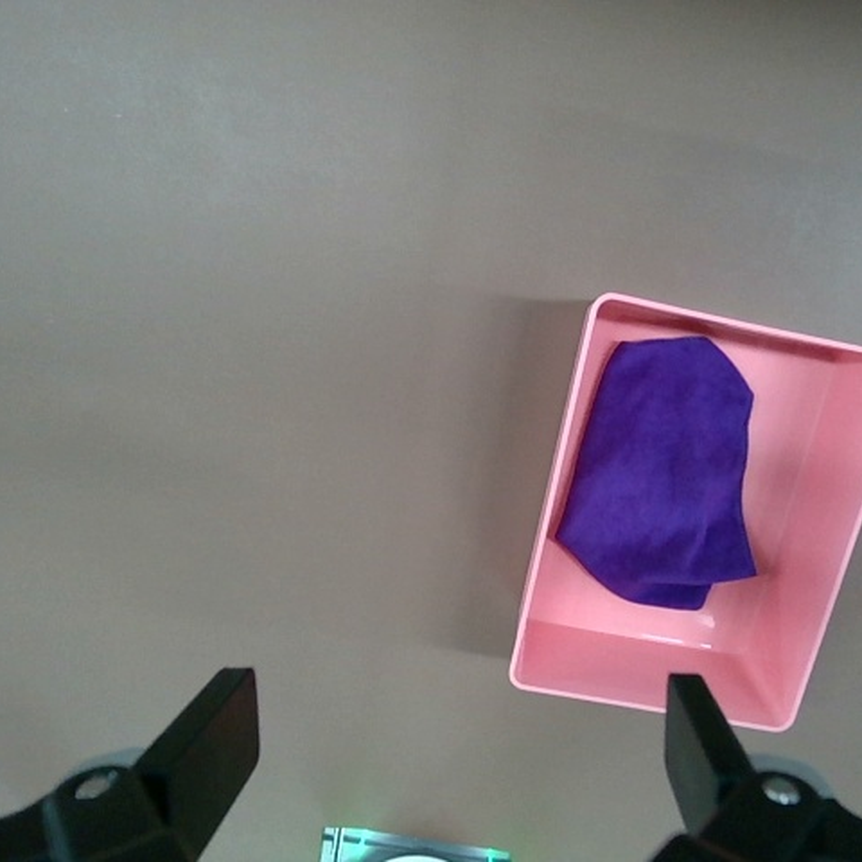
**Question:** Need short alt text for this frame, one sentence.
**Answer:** A purple cloth lies in a pink bin on a plain grey surface, with black gripper fingers at the bottom edge.

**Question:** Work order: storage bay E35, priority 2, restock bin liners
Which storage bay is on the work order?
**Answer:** Bay E35

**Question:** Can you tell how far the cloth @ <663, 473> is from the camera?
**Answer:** 23.7 inches

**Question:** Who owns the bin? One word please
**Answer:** Unknown

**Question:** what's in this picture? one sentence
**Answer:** It shows a pink rectangular bin holding a piece of purple fabric on a grey surface, with two black gripper fingers and part of a shiny, green-lit object at the bottom.

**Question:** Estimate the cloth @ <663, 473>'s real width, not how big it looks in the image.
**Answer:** 5.9 inches

